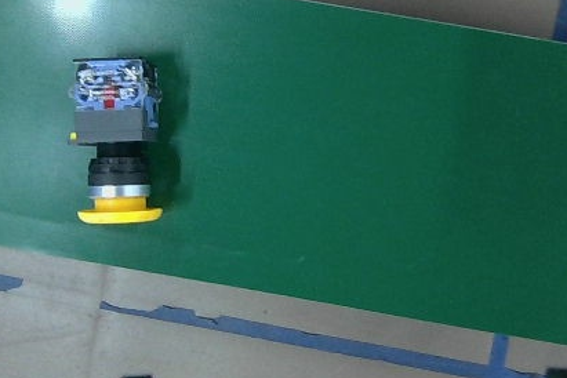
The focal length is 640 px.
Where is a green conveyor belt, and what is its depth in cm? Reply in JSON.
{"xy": [367, 160], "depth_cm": 32.6}
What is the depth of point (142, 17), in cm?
32.4
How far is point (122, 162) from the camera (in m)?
0.318
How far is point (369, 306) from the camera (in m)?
0.327
